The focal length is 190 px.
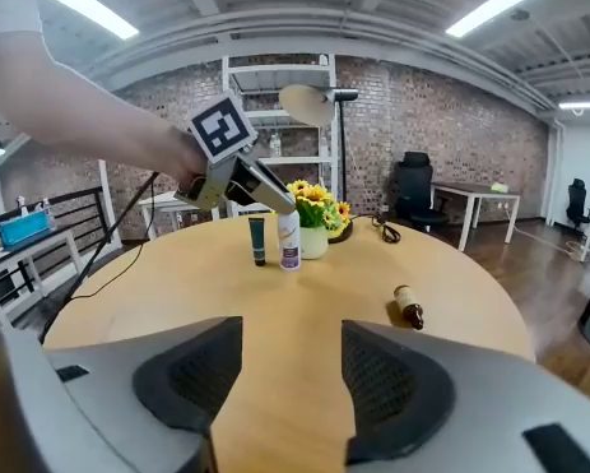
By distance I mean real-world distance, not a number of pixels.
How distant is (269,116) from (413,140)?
197.3 centimetres

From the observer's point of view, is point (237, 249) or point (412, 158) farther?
point (412, 158)

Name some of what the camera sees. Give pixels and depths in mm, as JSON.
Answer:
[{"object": "dark tube bottle", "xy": [258, 240], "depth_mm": 417}]

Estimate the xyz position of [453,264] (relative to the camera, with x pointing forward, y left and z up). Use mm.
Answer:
(381, -374, -71)

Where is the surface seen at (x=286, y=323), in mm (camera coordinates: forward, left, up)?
(274, 13, -129)

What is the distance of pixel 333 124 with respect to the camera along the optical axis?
155.0 cm

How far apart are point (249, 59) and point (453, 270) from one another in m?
2.804

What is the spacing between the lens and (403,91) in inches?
76.90

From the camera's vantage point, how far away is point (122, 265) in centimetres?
43.1

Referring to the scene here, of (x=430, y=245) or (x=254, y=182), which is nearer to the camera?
(x=254, y=182)

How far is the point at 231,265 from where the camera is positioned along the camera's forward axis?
44.3 centimetres

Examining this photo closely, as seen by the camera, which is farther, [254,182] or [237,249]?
[237,249]

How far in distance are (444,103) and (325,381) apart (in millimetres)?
3463

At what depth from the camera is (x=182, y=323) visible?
0.268 m

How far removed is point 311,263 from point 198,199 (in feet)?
0.923

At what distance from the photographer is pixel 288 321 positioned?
27.6 cm

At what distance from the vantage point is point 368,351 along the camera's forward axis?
0.234 ft

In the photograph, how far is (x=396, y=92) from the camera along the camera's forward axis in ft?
6.434
